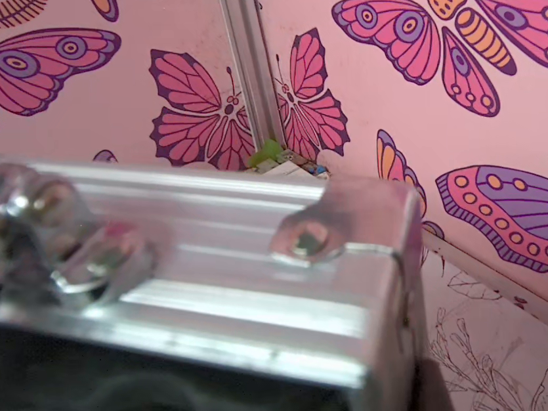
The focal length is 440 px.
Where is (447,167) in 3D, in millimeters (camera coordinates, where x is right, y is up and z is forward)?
(158, 31, 379)

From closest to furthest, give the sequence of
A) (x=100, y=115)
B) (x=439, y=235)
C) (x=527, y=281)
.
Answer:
(x=527, y=281)
(x=439, y=235)
(x=100, y=115)

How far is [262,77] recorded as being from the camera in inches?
24.02

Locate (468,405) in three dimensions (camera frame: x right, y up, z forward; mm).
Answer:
(127, -121, 283)

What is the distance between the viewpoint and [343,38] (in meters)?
0.434

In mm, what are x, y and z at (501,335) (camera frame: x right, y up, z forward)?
(167, -91, 309)

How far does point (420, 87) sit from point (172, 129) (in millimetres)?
350

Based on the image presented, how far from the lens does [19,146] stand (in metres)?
0.535

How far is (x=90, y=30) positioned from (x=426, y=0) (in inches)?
14.23

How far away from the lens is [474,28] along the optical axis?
29.2cm

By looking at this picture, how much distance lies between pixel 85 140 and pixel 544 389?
0.513m

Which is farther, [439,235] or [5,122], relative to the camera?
[5,122]

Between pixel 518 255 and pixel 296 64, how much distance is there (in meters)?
0.332

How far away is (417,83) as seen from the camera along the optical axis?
370mm

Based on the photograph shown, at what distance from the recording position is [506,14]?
264 millimetres

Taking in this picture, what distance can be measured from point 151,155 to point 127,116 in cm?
5.7

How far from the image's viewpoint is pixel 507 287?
13.95 inches

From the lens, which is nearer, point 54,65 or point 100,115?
point 54,65

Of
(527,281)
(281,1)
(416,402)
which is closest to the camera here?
(416,402)

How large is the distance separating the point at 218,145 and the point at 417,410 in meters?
0.593

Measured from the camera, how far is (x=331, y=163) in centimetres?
56.6

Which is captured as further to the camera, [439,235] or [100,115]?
[100,115]

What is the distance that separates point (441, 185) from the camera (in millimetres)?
398
